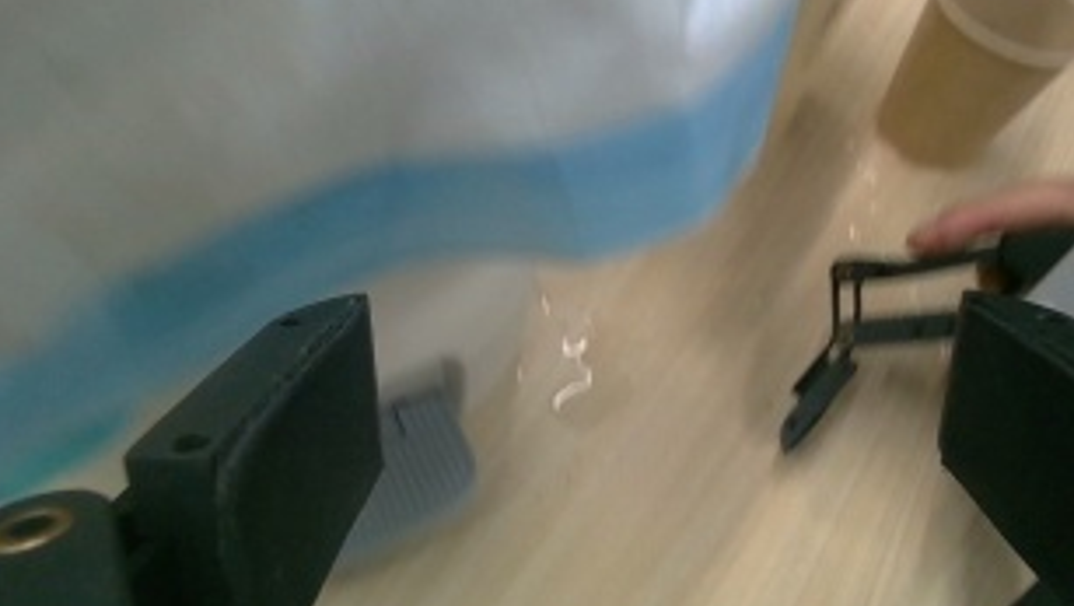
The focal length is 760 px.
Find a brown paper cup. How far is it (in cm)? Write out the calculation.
Pixel: (956, 50)
Endpoints: (923, 5), (1022, 104)
Size in the image = √((1022 − 923)² + (104 − 5)²) = 140 px
Real size ≈ 6.2 cm
Depth = focal length × real size ÷ size in the image = 760 × 6.2 ÷ 140 = 33.7 cm
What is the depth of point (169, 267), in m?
0.101
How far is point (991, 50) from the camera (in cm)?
31.6
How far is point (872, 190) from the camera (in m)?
0.367
